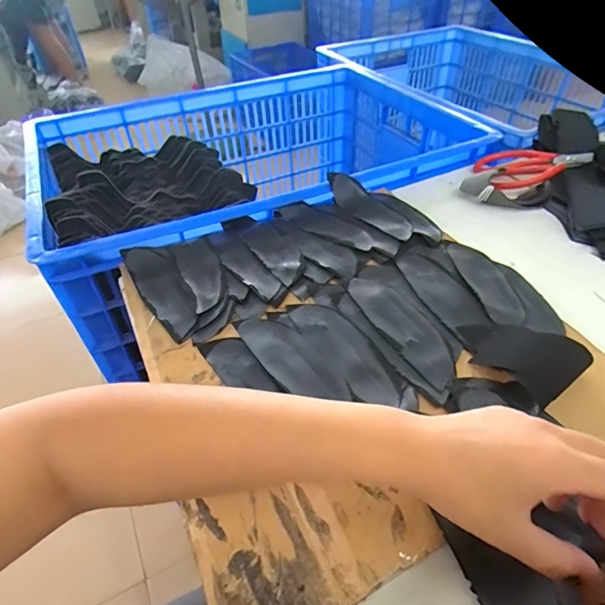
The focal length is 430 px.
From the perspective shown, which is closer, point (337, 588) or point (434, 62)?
point (337, 588)

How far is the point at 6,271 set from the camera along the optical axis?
184.7cm

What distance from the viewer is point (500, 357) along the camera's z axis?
34.7 centimetres

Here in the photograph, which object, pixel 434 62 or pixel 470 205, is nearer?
pixel 470 205

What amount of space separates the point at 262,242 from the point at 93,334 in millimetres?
255

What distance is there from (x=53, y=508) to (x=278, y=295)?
261mm

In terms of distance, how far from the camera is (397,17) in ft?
7.502

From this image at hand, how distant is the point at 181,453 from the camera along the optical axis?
0.234m

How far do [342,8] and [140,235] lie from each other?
256.9cm

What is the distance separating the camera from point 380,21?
2.283 m

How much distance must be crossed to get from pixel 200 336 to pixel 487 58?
49.79 inches

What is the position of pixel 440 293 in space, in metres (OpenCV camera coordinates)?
(0.137, -0.009, 0.420)

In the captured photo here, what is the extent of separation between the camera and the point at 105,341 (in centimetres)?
56.0

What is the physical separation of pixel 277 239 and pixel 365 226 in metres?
0.107

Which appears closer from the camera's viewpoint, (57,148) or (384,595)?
(384,595)

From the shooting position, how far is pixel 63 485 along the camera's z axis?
0.715ft

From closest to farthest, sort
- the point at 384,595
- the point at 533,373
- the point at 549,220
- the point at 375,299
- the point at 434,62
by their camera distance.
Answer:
the point at 384,595, the point at 533,373, the point at 375,299, the point at 549,220, the point at 434,62

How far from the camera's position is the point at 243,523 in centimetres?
27.6

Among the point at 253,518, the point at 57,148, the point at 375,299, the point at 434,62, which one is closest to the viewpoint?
the point at 253,518

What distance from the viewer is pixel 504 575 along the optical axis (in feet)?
0.810

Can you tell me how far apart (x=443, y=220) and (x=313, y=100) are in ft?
1.910

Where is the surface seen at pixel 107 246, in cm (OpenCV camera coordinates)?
(-21.6, -6.2, 47.1)

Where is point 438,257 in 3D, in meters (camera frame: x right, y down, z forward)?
(0.148, -0.049, 0.462)
